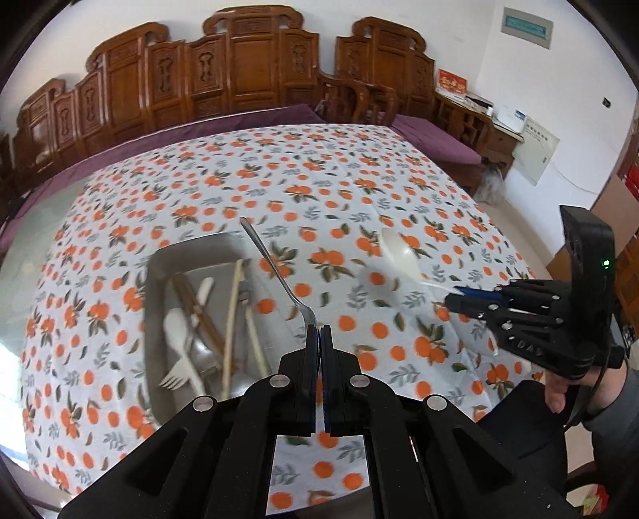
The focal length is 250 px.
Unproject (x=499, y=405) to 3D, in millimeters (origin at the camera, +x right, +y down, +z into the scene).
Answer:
(235, 174, 220)

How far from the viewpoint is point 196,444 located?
0.048 metres

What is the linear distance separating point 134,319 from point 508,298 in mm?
421

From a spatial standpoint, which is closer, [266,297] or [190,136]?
[266,297]

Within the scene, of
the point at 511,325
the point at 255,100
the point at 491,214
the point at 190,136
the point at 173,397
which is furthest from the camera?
the point at 491,214

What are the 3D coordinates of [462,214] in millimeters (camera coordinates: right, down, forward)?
(307, -121, 453)

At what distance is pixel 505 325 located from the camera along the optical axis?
0.141 meters

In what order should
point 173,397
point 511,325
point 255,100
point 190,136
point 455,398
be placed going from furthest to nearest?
point 255,100, point 190,136, point 455,398, point 173,397, point 511,325

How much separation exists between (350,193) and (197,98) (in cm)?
111.3

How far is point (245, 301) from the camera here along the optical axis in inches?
11.13

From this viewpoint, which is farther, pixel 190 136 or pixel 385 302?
pixel 190 136

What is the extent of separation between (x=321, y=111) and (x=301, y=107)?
0.427ft

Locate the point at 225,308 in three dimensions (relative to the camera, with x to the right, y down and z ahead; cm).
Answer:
(-11.1, 4.4, 27.4)

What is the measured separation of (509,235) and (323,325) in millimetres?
1670

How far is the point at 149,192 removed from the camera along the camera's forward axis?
1.332ft

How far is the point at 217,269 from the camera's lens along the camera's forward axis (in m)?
0.305

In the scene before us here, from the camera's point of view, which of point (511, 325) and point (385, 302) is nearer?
point (511, 325)

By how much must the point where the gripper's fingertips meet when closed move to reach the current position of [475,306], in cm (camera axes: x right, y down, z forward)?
(13.4, -0.5, 4.8)

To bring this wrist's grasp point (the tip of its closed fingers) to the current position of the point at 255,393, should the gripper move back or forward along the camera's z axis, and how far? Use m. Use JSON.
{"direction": "back", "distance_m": 0.058}

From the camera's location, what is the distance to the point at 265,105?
1.061 meters

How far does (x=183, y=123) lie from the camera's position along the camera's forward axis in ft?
3.174

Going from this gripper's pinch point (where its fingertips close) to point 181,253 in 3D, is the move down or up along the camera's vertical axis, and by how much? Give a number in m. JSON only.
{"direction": "up", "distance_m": 0.058}

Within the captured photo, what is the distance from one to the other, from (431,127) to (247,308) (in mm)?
1441

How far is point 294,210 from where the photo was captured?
0.396 meters

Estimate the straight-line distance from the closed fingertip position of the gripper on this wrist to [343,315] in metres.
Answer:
0.161

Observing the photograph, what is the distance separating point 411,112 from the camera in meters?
1.283

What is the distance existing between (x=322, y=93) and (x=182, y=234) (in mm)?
1098
